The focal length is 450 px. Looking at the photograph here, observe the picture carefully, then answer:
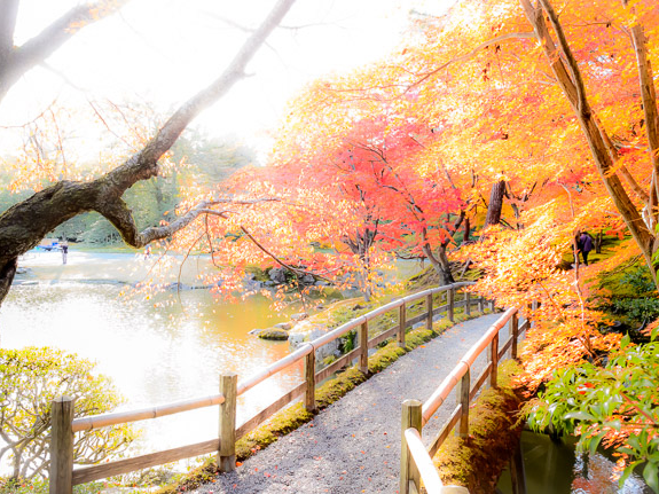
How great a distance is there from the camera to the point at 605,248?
1388 cm

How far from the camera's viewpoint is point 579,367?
2382 millimetres

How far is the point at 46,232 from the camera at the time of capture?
430 centimetres

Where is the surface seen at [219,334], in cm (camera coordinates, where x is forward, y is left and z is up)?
(1469, 356, -283)

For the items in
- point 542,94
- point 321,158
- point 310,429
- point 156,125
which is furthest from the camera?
point 156,125

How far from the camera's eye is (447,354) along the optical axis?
7.75 m

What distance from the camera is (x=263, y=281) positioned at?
22906mm

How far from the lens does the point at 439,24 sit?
7.78 meters

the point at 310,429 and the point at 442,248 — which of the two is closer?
the point at 310,429

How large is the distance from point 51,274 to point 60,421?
26.4 meters

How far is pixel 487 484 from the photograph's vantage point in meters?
4.26

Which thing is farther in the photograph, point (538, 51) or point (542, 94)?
point (542, 94)

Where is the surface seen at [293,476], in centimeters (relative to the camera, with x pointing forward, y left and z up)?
(398, 31, -203)

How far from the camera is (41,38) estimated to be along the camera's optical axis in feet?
14.6

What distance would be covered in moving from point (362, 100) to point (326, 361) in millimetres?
6228

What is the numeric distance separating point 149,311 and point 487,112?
1446cm

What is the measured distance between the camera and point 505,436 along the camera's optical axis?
5.14 m

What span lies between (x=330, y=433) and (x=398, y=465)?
919 mm

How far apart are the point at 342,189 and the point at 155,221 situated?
62.3 feet

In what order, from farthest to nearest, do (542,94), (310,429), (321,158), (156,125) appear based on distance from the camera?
(156,125) > (321,158) > (542,94) > (310,429)

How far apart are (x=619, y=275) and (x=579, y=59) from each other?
6.31 meters

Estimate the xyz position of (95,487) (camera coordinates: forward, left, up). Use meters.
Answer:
(5.76, 2.94, -3.04)

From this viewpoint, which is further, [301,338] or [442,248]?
[442,248]
